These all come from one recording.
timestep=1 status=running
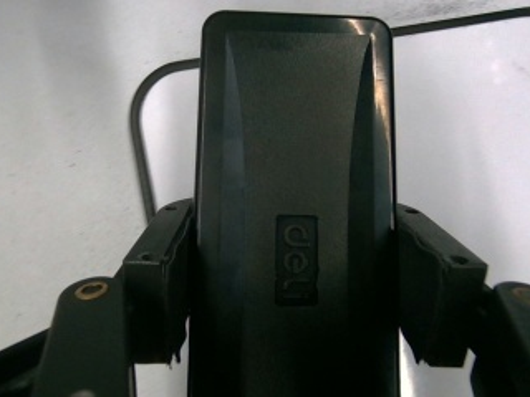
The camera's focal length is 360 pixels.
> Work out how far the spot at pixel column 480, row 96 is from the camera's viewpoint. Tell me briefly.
0.127 m from the camera.
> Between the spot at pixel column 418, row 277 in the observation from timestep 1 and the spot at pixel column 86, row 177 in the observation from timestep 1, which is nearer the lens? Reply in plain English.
The spot at pixel column 418, row 277 in the observation from timestep 1, it seems.
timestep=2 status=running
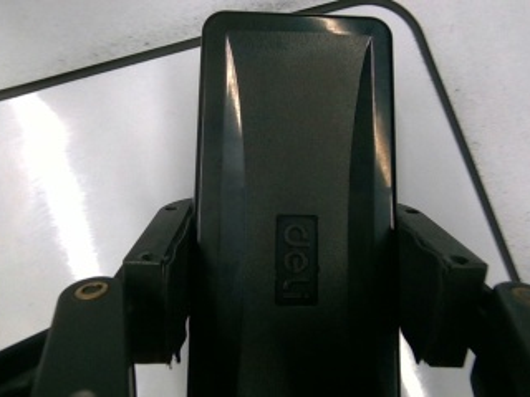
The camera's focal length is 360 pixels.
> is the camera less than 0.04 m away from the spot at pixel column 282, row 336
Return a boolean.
false
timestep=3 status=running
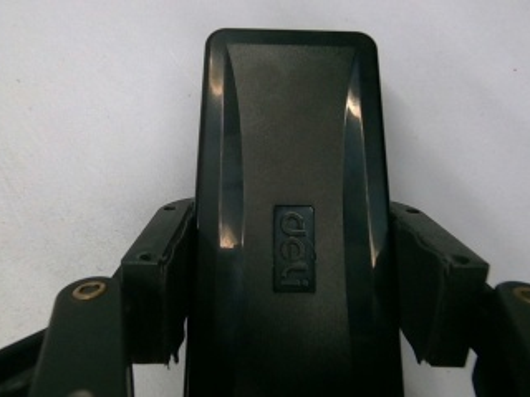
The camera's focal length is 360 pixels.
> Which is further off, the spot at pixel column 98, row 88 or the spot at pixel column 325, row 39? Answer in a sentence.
The spot at pixel column 98, row 88 is the farther one.
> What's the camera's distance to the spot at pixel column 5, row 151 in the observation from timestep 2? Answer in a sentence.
I'd estimate 0.107 m.
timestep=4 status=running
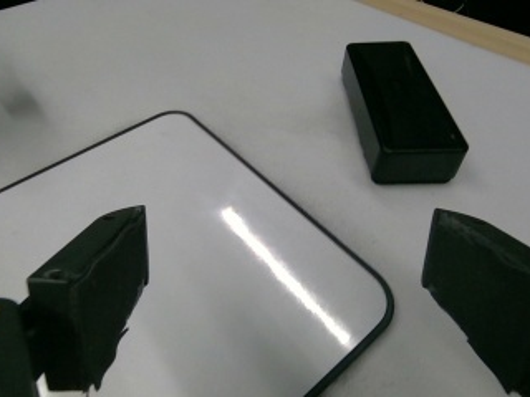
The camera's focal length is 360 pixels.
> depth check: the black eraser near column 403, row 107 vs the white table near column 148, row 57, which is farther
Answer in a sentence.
The white table is further away.
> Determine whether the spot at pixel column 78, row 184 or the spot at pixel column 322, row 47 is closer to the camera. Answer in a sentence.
Pretty sure it's the spot at pixel column 78, row 184.
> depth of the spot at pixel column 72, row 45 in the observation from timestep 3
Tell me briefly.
Depth: 0.131 m.
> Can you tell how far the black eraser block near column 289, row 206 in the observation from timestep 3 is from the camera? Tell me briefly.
About 0.076 m.
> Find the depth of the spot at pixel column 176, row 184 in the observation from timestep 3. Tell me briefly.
0.119 m or so.
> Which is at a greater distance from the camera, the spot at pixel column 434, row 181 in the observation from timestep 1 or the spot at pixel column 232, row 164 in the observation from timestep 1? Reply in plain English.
Farther: the spot at pixel column 434, row 181 in the observation from timestep 1
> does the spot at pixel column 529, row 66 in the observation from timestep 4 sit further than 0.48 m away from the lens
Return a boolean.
false
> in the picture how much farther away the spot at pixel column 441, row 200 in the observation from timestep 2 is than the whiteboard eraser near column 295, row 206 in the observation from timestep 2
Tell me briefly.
Around 0.046 m deeper.
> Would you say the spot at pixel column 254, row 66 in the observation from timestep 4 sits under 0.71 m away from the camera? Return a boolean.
true
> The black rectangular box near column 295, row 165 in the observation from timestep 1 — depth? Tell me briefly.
0.076 m, roughly.
